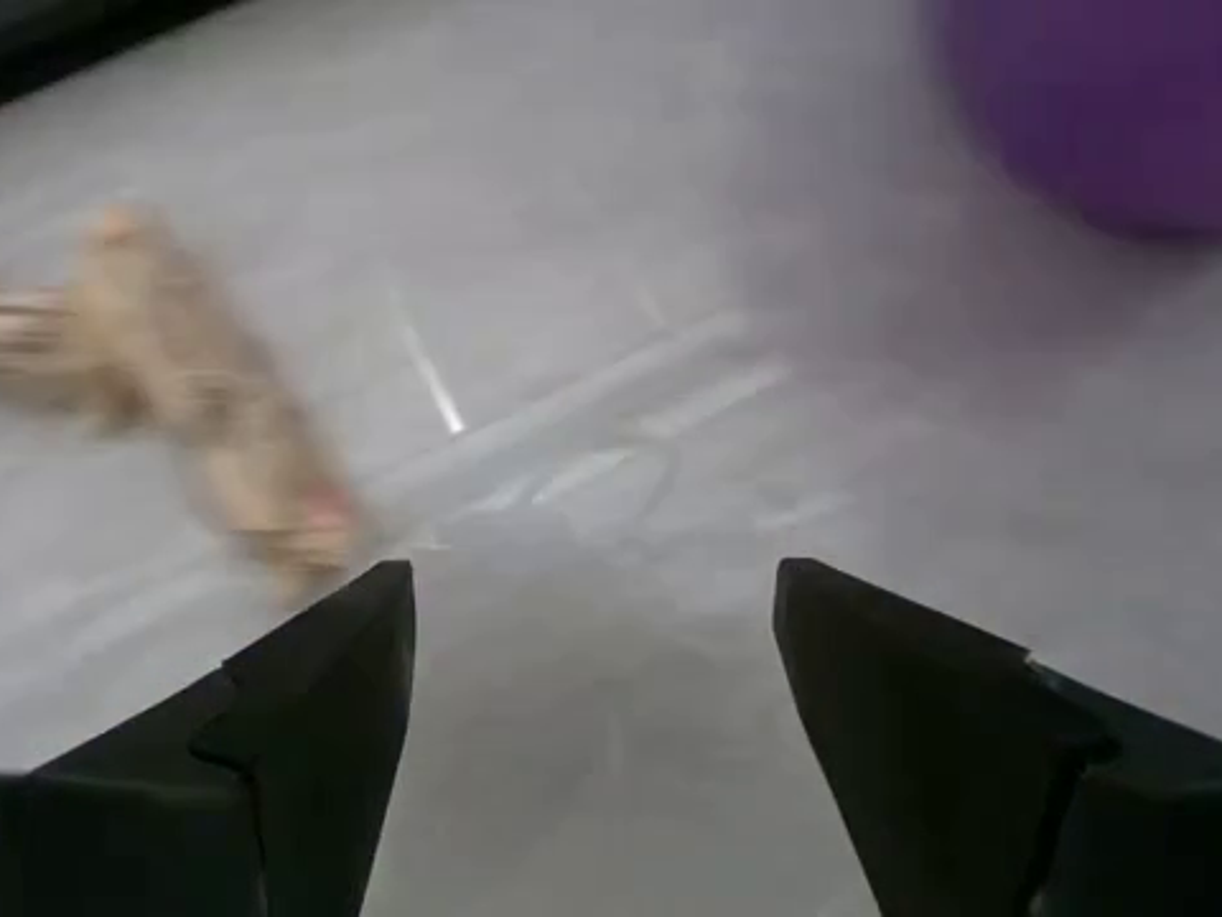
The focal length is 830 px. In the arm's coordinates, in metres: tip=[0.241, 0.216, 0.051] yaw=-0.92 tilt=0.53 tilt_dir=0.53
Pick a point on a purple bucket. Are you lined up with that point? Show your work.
Purple bucket: at (1141, 103)
Where the gripper would land: (551, 611)
Error right in the picture ≈ 0.102 m
Error up in the picture ≈ 0.087 m
Picture right, in the arm's axes = (cos(yaw), sin(yaw)) = (cos(-0.92), sin(-0.92)) = (0.606, -0.796)
Picture up, in the arm's axes = (-sin(yaw), cos(yaw)) = (0.796, 0.606)
Move = error right × picture right + error up × picture up = 0.102 × (0.606, -0.796) + 0.087 × (0.796, 0.606) = (0.131, -0.028) m
Goal = tip + move = (0.241, 0.216) + (0.131, -0.028) = (0.372, 0.188) m
Distance to move = √(0.131² + (-0.028)²) = 0.134 m
Lined up (within 0.02 m)? 0.134 ≥ 0.02, so no
